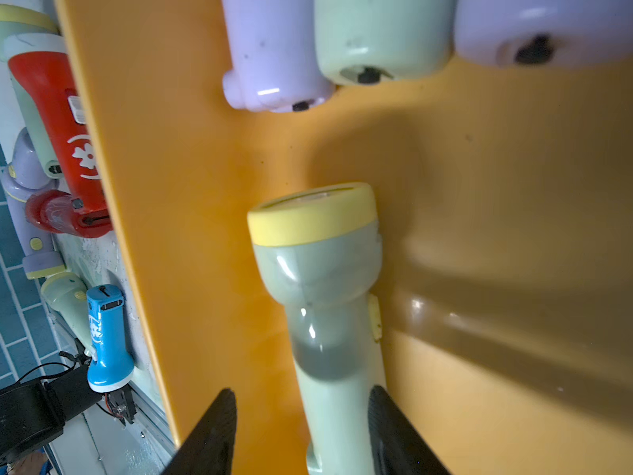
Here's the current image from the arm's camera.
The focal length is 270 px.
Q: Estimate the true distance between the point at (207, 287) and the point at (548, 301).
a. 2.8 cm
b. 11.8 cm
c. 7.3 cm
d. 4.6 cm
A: b
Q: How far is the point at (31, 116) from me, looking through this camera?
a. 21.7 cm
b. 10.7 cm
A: a
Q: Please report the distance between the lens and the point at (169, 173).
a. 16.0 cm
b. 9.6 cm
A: b
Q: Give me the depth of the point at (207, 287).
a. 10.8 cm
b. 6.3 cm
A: a
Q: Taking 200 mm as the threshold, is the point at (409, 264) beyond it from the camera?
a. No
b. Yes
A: a
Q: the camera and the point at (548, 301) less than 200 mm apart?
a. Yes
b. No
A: a
